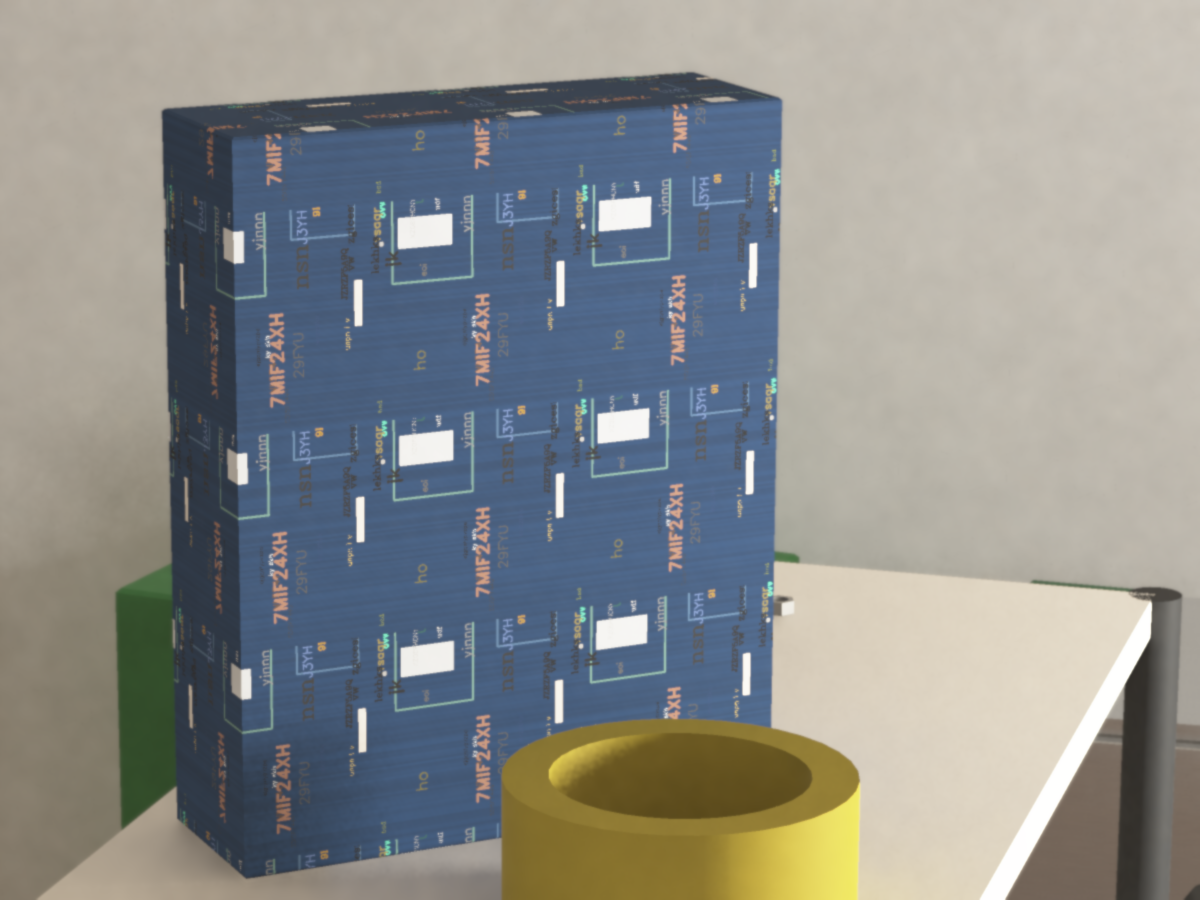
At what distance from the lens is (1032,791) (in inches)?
49.11

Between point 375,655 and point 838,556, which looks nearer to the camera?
point 375,655

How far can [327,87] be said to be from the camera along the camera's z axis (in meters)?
3.845

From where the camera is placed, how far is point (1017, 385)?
3759mm

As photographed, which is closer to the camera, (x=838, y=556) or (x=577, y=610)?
(x=577, y=610)

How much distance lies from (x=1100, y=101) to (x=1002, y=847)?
2544 millimetres

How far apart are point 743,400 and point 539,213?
96 millimetres

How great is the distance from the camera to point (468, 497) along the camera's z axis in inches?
46.04

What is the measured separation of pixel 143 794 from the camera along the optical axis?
360.5 cm

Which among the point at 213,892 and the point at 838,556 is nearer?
the point at 213,892

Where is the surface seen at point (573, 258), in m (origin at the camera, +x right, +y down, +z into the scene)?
(-0.008, -0.058, 1.167)

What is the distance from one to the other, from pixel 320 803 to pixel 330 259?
167 mm

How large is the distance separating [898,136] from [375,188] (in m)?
2.628

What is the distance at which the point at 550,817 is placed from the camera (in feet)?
3.542

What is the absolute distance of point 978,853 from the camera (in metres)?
1.191

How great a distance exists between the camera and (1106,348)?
12.240 ft

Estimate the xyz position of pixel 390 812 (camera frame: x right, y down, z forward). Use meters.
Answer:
(-0.064, 0.111, 1.182)
